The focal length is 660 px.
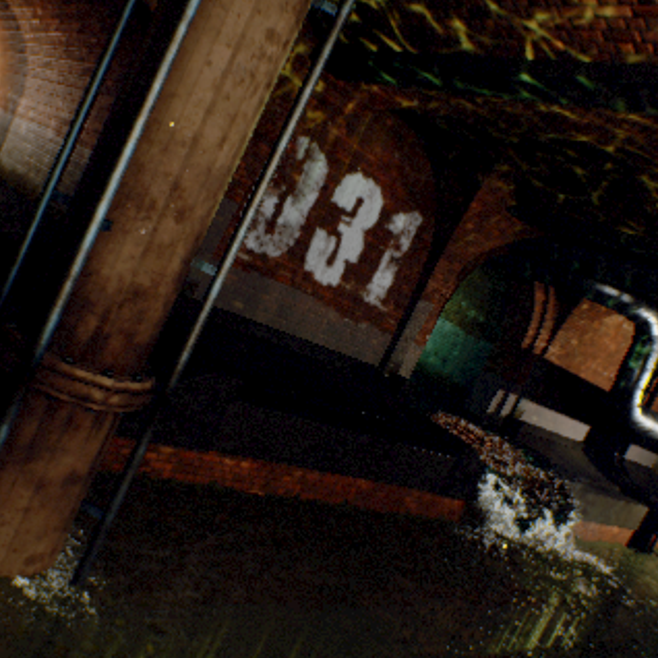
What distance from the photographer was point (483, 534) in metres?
13.7

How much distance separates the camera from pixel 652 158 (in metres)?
7.95

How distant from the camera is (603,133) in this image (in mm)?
7834

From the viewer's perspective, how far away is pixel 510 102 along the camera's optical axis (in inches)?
306

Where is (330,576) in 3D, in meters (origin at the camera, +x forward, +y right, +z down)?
(10.69, -0.02, 3.98)

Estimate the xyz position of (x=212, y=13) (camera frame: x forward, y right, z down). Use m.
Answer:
(4.48, -0.82, -2.16)

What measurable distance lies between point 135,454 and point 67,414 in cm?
66

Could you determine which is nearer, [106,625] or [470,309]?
[106,625]

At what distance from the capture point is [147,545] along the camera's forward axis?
26.9ft

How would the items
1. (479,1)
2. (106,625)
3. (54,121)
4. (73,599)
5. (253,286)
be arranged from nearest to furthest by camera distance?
(73,599), (479,1), (106,625), (253,286), (54,121)

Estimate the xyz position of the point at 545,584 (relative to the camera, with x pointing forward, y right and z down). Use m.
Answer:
(15.90, 5.03, 6.02)

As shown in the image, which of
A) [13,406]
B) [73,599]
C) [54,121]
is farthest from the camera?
[54,121]

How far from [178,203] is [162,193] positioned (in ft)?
0.45

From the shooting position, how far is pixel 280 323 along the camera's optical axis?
11.2m

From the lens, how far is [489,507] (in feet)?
44.0

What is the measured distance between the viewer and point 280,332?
11.1 m

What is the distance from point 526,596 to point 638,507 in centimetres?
430

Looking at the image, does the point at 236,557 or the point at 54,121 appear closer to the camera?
the point at 236,557

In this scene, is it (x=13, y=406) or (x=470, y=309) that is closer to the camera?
(x=13, y=406)

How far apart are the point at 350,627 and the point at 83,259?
940 centimetres

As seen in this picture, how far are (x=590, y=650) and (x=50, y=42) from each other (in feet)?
69.0

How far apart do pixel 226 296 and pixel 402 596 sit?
646 centimetres

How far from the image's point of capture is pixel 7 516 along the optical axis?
478 centimetres
